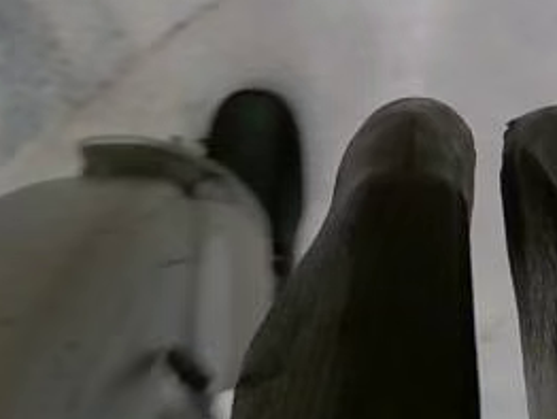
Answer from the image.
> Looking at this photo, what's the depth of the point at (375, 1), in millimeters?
627
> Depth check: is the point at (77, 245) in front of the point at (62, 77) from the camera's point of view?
Yep
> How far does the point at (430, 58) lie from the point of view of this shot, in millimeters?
635
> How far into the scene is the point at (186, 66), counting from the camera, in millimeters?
651
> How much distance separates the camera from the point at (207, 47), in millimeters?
646
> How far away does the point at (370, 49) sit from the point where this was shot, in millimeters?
636
